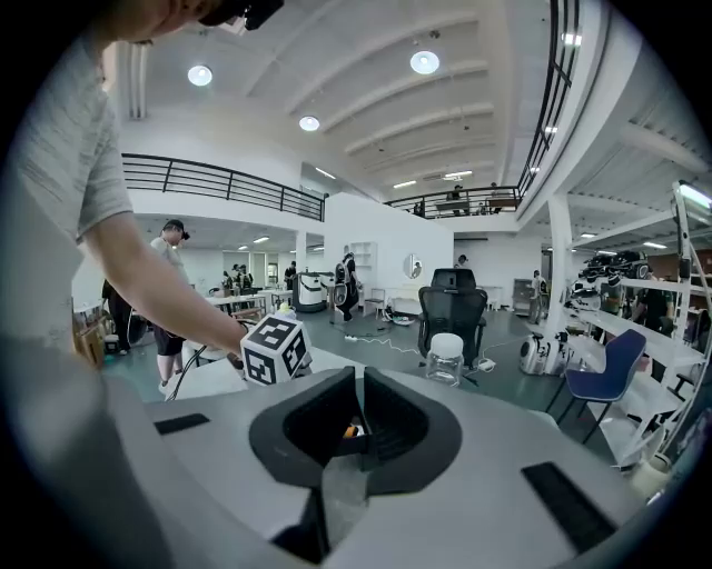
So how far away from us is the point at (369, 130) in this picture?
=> Approximately 4.705 m.
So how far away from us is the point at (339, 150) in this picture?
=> Approximately 5.633 m.
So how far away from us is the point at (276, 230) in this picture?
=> Approximately 4.585 m.
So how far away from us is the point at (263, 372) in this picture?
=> Approximately 0.188 m.
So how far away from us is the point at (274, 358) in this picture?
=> Approximately 0.178 m.
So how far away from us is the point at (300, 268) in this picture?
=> Approximately 5.143 m.
